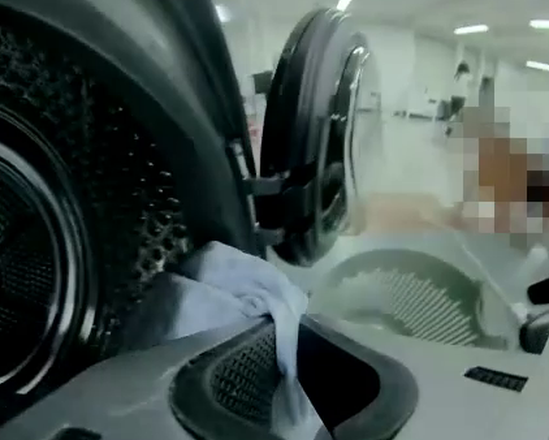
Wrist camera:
**Estimate the camera's range to the point at [318, 147]. [cm] Just the number.**
19.2

**What's the distance from my viewpoint to the point at [293, 150]? [cm] Just the number.**
17.8

**Please tell me whether the point at [440, 332] or the point at [306, 130] is farther from the camera.**
point at [440, 332]

**At what distance from the camera does the point at [262, 189] appear? [cm] Just the number.**
18.6

